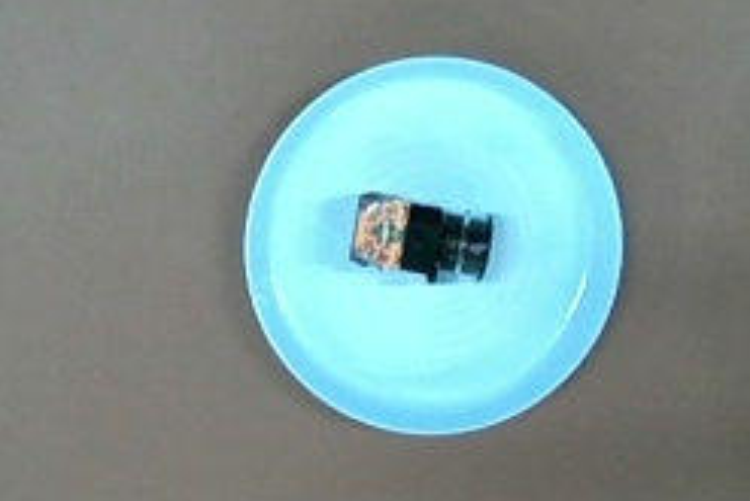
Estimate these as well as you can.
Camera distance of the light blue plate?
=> 603 mm
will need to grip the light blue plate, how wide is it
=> 185 mm
